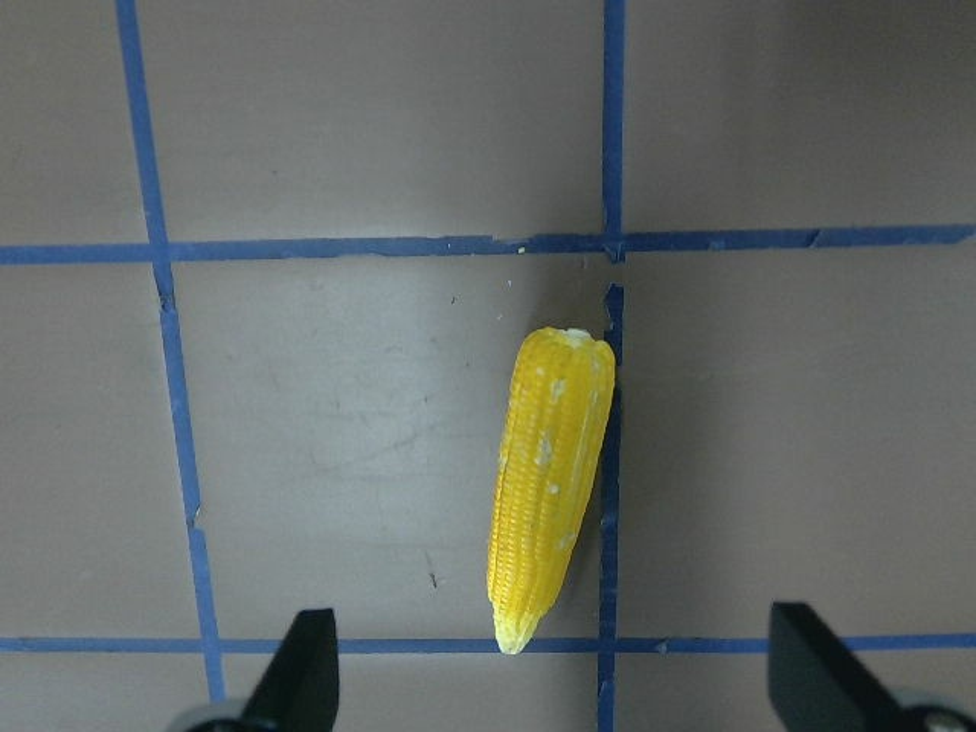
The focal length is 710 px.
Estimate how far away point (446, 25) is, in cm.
34.2
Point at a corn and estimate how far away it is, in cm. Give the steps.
Pixel: (560, 395)
Endpoints: (495, 483), (587, 499)
Size in the image = sqrt((587 - 495)^2 + (499 - 483)^2) = 93 px
Actual size: about 4.7 cm
Depth = focal length * actual size / size in the image = 710 * 4.7 / 93 = 35.9 cm
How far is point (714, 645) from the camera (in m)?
0.42
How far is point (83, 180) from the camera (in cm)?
36.7
